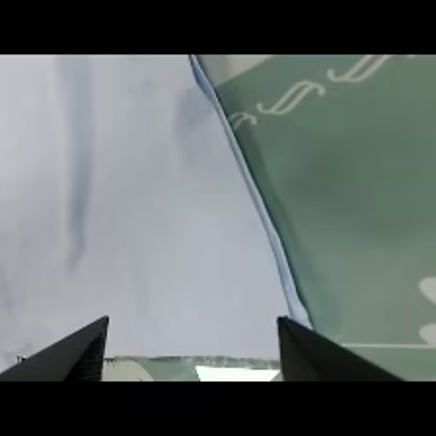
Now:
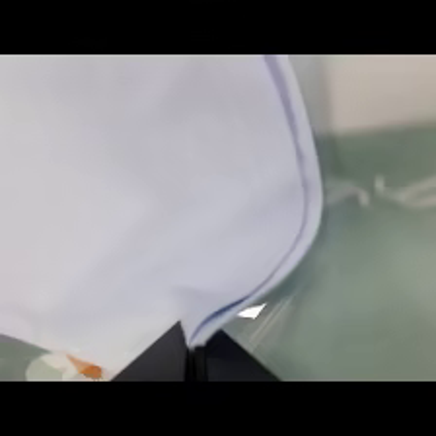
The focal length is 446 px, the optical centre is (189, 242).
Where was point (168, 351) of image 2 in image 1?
on the gripper
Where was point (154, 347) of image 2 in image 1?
on the gripper
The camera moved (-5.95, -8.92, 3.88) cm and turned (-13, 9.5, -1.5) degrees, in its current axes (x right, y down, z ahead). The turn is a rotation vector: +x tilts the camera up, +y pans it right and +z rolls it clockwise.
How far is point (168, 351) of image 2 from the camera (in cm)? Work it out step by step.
In image 1: it moves with the camera, so can't triangulate
Depth: about 15.3 cm
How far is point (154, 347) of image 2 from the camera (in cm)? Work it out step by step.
In image 1: it moves with the camera, so can't triangulate
Depth: about 15.7 cm
